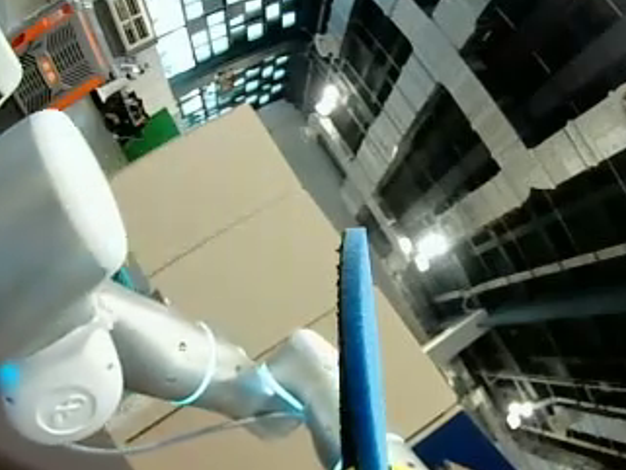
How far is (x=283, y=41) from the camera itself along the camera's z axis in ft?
29.031

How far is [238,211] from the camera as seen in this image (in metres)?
2.449

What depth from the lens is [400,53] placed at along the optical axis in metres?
6.419

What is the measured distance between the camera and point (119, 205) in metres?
2.441

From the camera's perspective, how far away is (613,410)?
15.843 feet

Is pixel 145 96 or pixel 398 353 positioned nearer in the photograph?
pixel 398 353

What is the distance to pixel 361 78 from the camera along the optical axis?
25.250ft

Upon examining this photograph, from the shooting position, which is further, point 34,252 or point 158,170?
point 158,170

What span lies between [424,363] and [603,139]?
356.9cm

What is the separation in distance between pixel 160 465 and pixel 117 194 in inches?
64.82

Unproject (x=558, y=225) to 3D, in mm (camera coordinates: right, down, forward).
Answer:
(3431, -253, 5111)

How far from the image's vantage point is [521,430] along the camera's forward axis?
23.335ft

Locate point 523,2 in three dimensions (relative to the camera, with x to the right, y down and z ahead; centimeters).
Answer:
(239.4, -303.9, 407.3)

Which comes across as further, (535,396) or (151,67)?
(151,67)

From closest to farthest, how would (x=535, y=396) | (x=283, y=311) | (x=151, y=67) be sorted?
1. (x=283, y=311)
2. (x=535, y=396)
3. (x=151, y=67)

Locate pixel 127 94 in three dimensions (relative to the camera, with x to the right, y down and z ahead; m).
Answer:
(-3.581, -2.773, 7.040)

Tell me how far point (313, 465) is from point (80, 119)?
5.567 meters

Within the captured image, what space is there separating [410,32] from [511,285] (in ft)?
14.835

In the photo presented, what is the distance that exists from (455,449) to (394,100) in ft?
21.266

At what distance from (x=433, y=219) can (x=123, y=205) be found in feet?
20.158

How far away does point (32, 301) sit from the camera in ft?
0.502

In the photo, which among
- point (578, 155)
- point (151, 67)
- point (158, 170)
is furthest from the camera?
point (151, 67)

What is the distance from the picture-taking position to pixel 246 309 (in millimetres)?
2231
